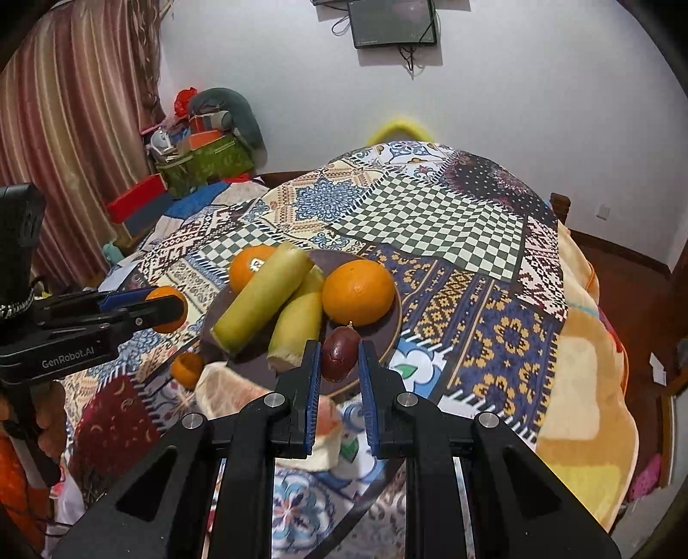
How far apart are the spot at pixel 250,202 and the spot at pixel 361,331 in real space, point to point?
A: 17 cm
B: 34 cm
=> B: 34 cm
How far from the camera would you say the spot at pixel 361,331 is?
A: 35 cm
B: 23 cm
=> B: 23 cm
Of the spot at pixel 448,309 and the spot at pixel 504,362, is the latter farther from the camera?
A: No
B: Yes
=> A: No
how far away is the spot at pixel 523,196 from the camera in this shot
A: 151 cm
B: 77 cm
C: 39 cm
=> C: 39 cm
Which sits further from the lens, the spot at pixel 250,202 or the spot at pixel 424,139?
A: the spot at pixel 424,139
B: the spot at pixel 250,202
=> A: the spot at pixel 424,139
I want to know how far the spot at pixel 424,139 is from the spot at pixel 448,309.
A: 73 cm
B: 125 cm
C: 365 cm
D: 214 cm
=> B: 125 cm
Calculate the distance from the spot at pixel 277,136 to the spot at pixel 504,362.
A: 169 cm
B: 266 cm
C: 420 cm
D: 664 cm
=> A: 169 cm
